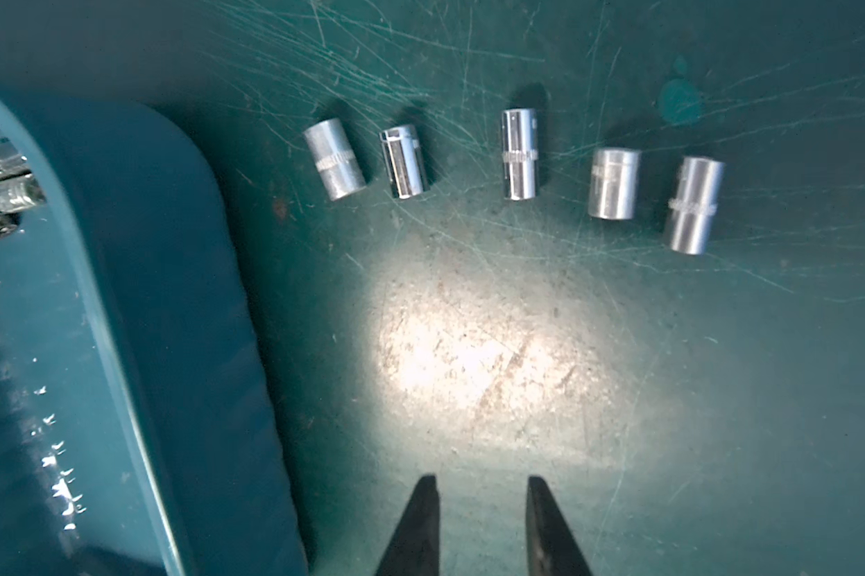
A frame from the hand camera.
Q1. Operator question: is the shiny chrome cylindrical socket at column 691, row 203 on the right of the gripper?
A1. yes

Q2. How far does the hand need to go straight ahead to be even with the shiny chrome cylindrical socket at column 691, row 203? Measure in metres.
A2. roughly 0.061 m

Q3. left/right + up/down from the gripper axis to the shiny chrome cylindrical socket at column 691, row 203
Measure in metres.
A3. right 0.061 m; up 0.042 m

